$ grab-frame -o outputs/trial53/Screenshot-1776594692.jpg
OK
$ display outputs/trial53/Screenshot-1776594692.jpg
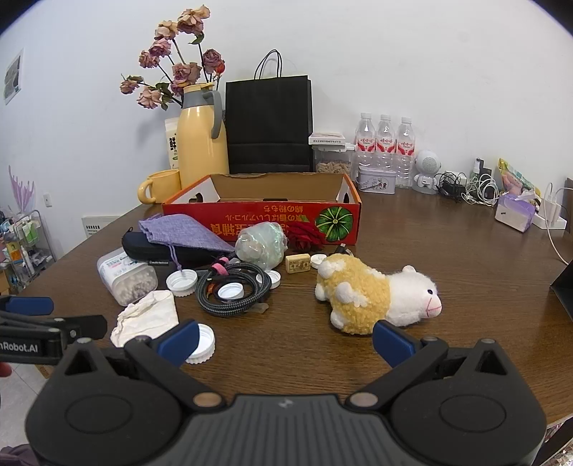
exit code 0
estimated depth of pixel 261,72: 69.8 cm.
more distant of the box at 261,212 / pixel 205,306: The box at 261,212.
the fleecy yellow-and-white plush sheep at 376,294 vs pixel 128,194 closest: The fleecy yellow-and-white plush sheep at 376,294.
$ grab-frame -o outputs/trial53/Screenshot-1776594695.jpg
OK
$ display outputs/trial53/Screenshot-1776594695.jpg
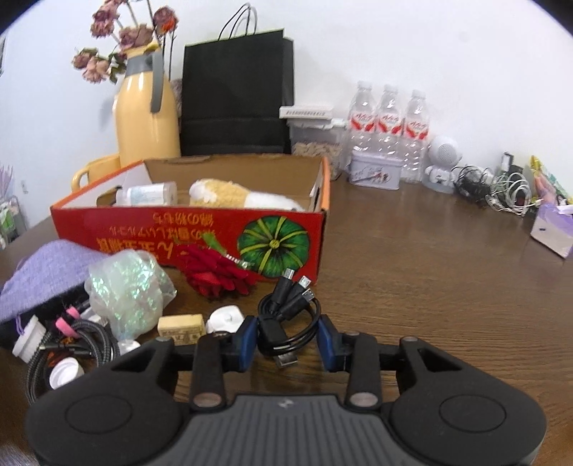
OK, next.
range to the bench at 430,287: 23.3 cm.
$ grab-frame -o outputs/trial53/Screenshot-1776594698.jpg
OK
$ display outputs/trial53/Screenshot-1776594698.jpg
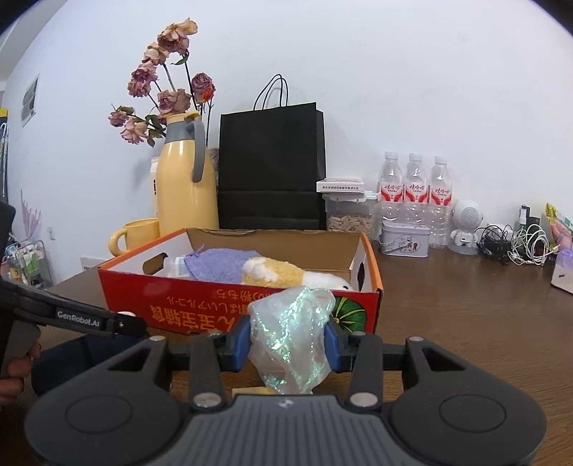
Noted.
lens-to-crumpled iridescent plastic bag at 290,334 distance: 12.2 cm.
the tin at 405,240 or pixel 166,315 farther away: The tin at 405,240.
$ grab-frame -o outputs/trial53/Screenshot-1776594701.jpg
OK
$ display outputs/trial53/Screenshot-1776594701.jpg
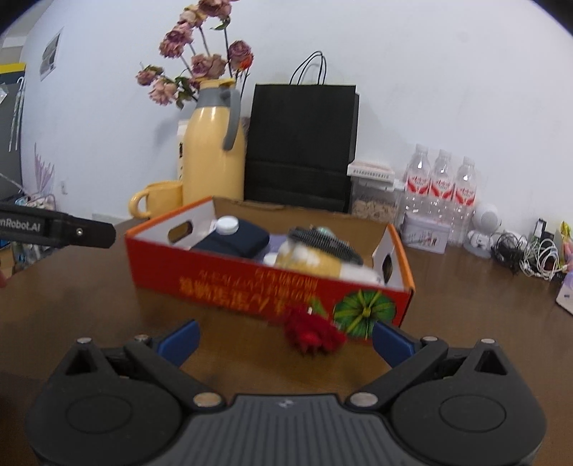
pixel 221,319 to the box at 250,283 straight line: 5.6 cm.
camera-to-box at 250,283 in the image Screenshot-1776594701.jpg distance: 25.5 cm.
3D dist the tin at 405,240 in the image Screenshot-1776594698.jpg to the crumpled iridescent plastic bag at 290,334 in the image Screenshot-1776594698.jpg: 47.0 cm.
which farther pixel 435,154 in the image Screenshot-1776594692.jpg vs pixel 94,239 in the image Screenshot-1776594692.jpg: Pixel 435,154 in the image Screenshot-1776594692.jpg.
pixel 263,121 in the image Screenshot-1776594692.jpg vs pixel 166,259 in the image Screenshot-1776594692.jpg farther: Pixel 263,121 in the image Screenshot-1776594692.jpg.
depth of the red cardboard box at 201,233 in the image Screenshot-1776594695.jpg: 21.4 cm.
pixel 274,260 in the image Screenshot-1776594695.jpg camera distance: 22.0 cm.
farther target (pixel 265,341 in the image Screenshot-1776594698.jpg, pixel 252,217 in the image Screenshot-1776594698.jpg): Pixel 252,217 in the image Screenshot-1776594698.jpg.
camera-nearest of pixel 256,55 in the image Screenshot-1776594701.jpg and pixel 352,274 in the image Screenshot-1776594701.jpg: Pixel 352,274 in the image Screenshot-1776594701.jpg.
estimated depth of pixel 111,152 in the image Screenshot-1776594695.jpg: 73.5 cm.
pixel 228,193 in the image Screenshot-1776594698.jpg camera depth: 63.1 cm.
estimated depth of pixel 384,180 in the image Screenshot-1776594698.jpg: 58.0 cm.
